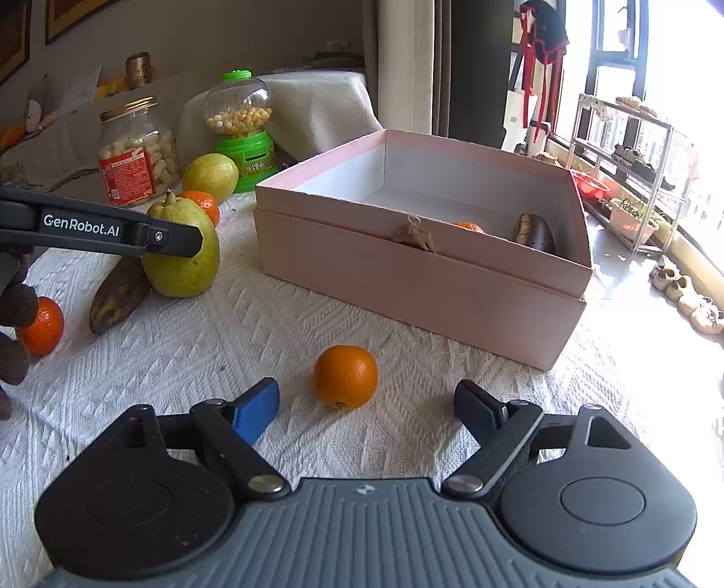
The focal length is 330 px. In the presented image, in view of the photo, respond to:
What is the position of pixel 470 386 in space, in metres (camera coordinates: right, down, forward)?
(0.042, 0.033, 0.127)

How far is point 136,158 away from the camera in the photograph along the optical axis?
13.07 inches

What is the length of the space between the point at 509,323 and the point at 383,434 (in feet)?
0.277

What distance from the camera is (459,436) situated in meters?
0.143

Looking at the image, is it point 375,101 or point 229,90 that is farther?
point 375,101

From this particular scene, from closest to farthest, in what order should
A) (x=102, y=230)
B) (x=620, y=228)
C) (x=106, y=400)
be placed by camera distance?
(x=102, y=230) → (x=106, y=400) → (x=620, y=228)

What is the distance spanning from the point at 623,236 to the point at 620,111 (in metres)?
0.818

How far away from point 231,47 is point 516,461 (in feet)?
4.487

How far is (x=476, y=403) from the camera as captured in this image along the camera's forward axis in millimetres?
114

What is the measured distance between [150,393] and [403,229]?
16.2cm

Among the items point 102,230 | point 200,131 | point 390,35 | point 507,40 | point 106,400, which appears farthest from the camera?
point 507,40

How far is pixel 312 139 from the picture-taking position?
355 mm

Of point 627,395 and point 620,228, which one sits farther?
point 620,228

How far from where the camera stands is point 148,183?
1.186ft

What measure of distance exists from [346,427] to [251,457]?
0.087m

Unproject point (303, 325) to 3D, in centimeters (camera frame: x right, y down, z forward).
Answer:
(-3.6, 1.3, 19.7)

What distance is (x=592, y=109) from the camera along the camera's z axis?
1807 millimetres

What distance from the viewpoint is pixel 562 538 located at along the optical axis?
0.038 meters

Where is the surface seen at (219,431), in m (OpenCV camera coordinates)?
(-0.036, 0.031, 0.074)

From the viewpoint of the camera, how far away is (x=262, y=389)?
118mm

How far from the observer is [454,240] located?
6.06 inches

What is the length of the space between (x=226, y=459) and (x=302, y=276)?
0.164 m

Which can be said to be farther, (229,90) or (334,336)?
(229,90)
